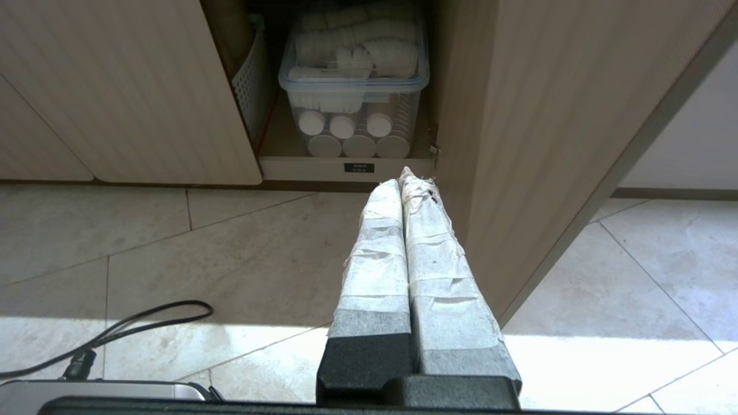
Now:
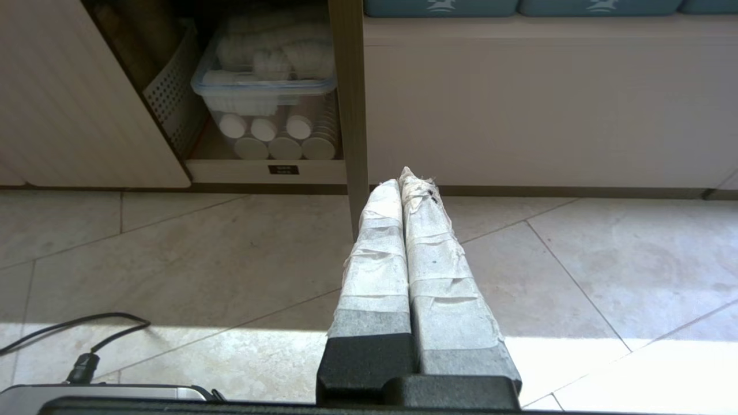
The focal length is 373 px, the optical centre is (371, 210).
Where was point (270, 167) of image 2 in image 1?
[346, 165]
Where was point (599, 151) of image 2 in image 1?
[681, 153]
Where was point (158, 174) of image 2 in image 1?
[231, 171]
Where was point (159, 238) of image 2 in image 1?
[231, 235]
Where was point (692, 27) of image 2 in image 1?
out of view
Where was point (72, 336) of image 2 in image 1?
[156, 334]
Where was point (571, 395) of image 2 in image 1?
[670, 397]
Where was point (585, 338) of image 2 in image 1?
[674, 340]
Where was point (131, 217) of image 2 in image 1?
[199, 213]
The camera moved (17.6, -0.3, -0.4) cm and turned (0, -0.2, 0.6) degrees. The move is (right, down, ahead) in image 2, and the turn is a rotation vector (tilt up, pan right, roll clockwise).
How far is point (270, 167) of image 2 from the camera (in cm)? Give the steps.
Match in image 1: (346, 165)
Lens distortion: small
Corrected for the turn = (346, 165) rotated by (0, 0.2, -0.6) degrees = (347, 165)
Disparity in x = 347 − 270 = 77 px
Pixels from centre = 347 − 371 = -24 px
Depth = (focal length × move right − pixels from centre × move ahead) ÷ disparity = (373 × 17.6 − (-24) × (-0.4)) ÷ 77 = (6564.8 − 9.6) ÷ 77 = 6555.2 ÷ 77 = 85.1 cm
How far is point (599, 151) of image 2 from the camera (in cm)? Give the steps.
Match in image 1: (681, 153)
Lens distortion: small
Corrected for the turn = (681, 153) rotated by (0, 0.2, -0.6) degrees = (683, 150)
Disparity in x = 683 − 599 = 84 px
Pixels from centre = 683 − 371 = 312 px
Depth = (focal length × move right − pixels from centre × move ahead) ÷ disparity = (373 × 17.6 − 312 × (-0.4)) ÷ 84 = (6564.8 − (-124.8)) ÷ 84 = 6689.6 ÷ 84 = 79.6 cm
